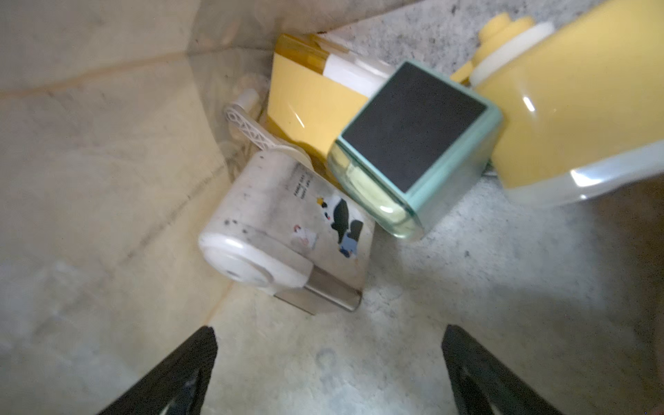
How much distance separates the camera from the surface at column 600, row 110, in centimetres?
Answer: 8.9 centimetres.
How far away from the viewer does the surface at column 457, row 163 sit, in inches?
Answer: 3.7 inches.
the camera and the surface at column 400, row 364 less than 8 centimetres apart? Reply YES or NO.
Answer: NO.
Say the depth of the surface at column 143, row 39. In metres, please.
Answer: 0.086 metres.
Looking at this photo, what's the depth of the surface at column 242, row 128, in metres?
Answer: 0.152 metres.
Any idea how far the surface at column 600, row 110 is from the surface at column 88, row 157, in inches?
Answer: 7.3 inches.
